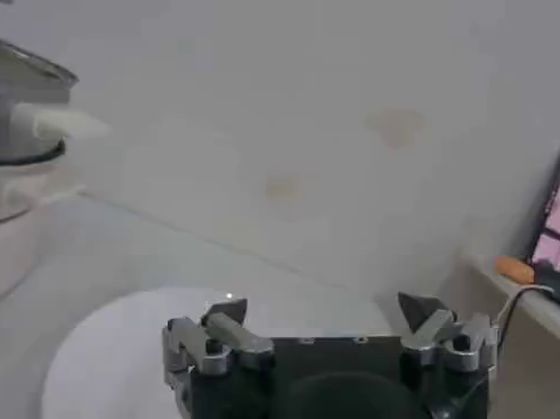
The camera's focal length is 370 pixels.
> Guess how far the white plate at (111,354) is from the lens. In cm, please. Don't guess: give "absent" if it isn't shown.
Roughly 33.9 cm.
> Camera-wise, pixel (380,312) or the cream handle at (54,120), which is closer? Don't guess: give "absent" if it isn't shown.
It looks like the cream handle at (54,120) is nearer.
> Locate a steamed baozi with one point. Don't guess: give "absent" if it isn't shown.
absent
